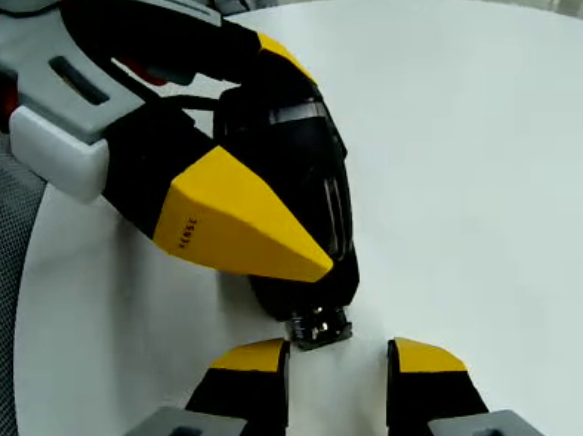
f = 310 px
Query: For this photo, is the surface at 360,25 or the surface at 493,297 closer to the camera?
A) the surface at 360,25
B) the surface at 493,297
Result: B
Query: For this photo, is the surface at 342,33 or the surface at 207,197 closer to the camera?
A) the surface at 207,197
B) the surface at 342,33
Result: A
Query: i need the depth for the surface at 330,353
A) 0.255 metres
B) 0.133 metres
Result: B
